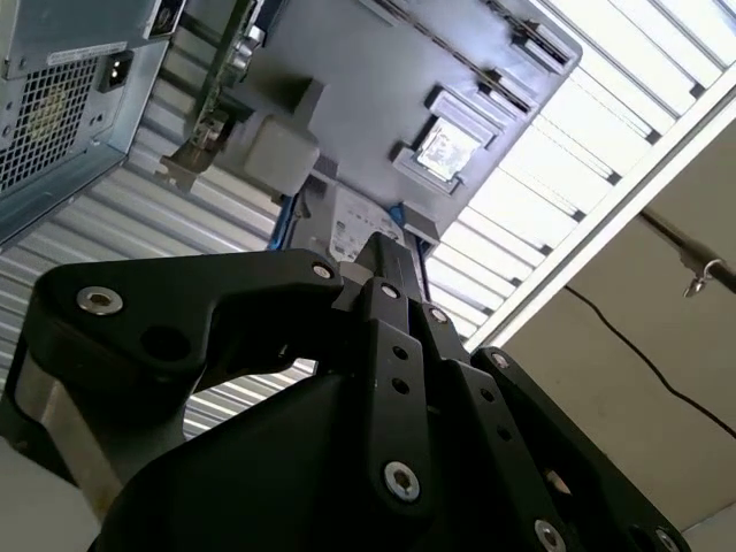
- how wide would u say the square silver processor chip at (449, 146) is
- 3.7cm
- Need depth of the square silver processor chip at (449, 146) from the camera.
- 33.1cm
